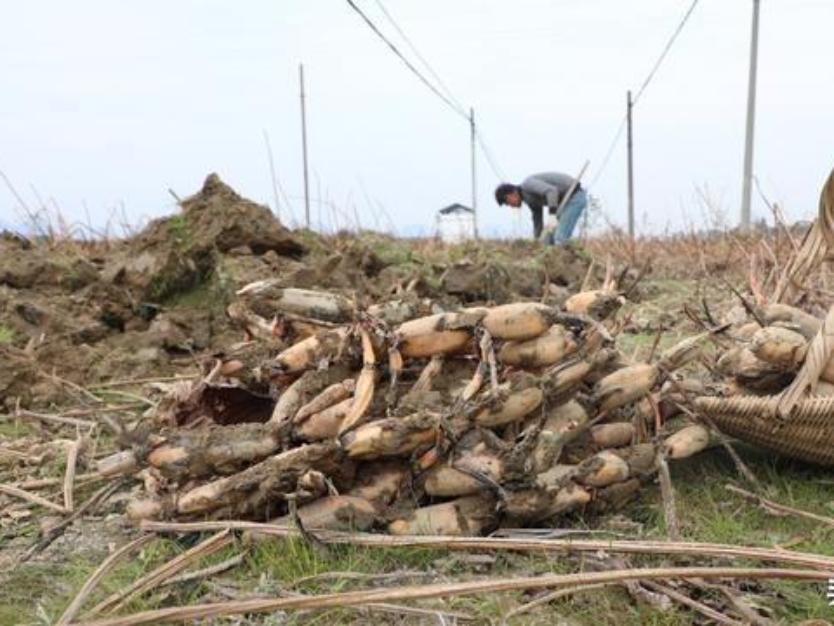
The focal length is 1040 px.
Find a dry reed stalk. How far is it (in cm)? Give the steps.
Position in the image: (162, 572)
Edges: (82, 618), (230, 534)
Span in pixels = sqrt((230 - 82)^2 + (618 - 534)^2) = 170 px
Physical span ≈ 27.8 cm
Depth = focal length * physical span / span in pixels = 1040 * 27.8 / 170 = 170.1 cm
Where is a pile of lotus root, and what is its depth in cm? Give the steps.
Position in the image: (416, 416)
Edges: (129, 437), (692, 390)
Span in pixels = sqrt((692 - 129)^2 + (437 - 390)^2) = 565 px
Physical span ≈ 100.9 cm
Depth = focal length * physical span / span in pixels = 1040 * 100.9 / 565 = 185.7 cm
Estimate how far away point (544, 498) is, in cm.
180.1
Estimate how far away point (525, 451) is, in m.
1.790
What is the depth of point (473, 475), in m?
1.784
